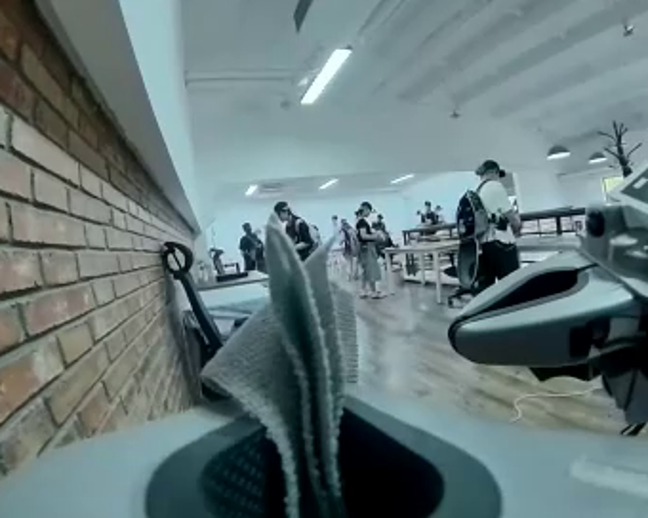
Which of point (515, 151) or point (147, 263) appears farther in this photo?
point (515, 151)

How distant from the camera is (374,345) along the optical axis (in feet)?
8.971

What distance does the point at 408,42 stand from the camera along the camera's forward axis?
304.9 centimetres

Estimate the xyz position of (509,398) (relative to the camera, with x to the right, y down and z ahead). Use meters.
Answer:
(1.128, 0.848, 1.501)

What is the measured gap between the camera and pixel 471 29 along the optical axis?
2.836 m

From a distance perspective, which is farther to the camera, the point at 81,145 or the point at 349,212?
the point at 349,212

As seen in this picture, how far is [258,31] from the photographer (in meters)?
2.359

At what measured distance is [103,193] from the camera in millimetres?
572

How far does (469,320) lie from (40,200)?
20.82 inches

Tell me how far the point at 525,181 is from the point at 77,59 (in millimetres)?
6526

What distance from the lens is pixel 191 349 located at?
5.555 ft

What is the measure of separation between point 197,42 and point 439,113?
412.0cm

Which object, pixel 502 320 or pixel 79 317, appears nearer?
pixel 502 320

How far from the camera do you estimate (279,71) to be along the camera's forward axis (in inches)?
116.44

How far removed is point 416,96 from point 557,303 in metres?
5.194

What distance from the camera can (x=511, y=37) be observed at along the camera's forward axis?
2922 mm

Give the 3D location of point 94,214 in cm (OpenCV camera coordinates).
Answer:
(-49.4, -9.4, 50.7)

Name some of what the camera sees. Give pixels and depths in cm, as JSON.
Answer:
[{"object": "cloth", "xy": [298, 357], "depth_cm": 8.0}]
